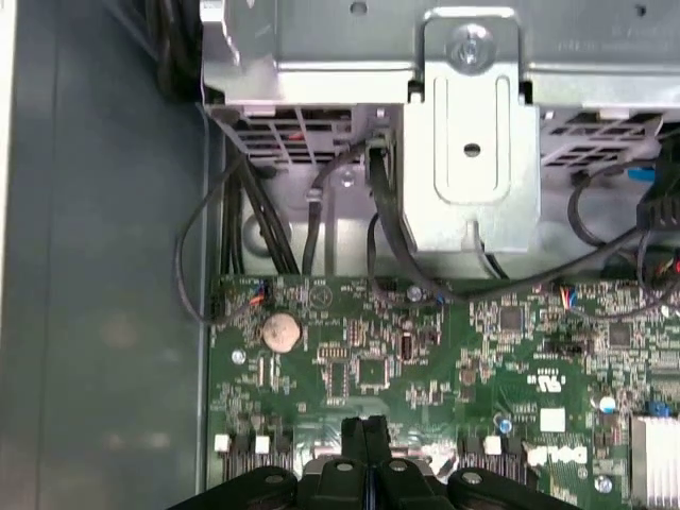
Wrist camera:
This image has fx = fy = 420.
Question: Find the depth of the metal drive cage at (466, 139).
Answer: 14.7 centimetres

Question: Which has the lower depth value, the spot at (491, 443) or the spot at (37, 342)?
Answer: the spot at (37, 342)

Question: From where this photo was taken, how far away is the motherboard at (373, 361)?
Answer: 22.6 centimetres

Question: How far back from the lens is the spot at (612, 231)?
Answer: 23.9 centimetres

